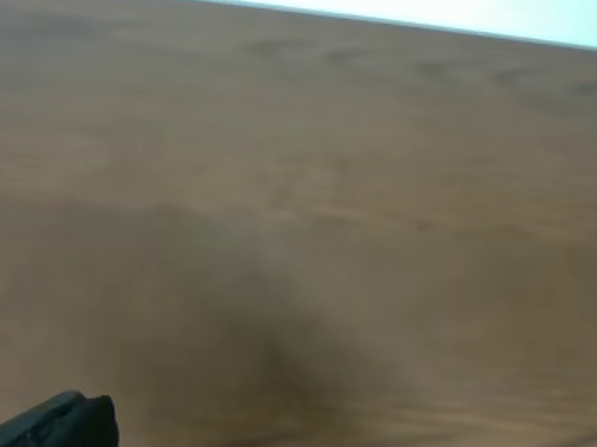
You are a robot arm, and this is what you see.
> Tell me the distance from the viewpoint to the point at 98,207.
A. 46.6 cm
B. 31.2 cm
A. 46.6 cm
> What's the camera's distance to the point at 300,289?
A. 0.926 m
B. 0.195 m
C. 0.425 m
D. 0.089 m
C. 0.425 m
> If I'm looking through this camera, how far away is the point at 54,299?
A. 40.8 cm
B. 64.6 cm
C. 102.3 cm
A. 40.8 cm
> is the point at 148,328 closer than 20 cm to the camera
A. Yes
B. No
B. No
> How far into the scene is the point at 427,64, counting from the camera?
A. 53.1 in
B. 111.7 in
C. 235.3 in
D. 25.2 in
D. 25.2 in
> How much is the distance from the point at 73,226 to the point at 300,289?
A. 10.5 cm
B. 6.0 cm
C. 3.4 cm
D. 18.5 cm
D. 18.5 cm
